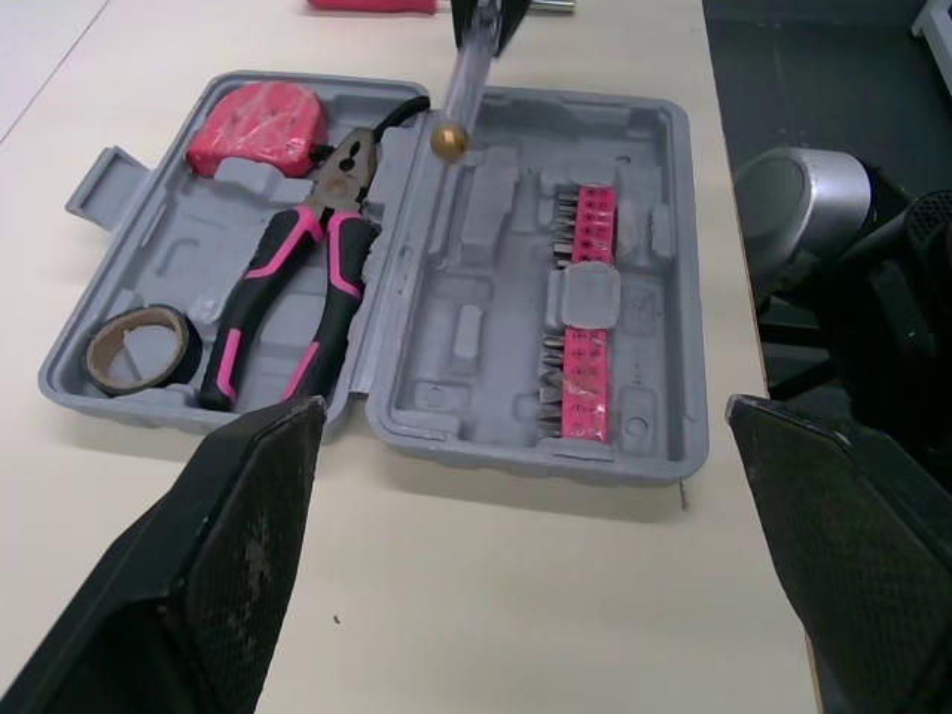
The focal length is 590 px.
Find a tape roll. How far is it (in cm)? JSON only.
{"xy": [103, 359], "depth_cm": 22.9}
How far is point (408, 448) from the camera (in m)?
0.199
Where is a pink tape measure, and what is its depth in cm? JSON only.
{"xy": [253, 125], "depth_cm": 28.5}
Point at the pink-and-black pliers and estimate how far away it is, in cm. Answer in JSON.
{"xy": [265, 284], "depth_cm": 23.9}
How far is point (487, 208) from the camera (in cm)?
25.8
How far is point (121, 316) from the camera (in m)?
0.234
